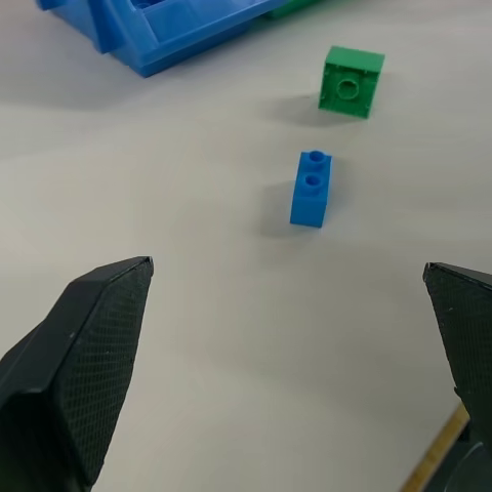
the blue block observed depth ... 0.181 m
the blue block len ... 0.038 m
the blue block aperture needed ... 0.016 m
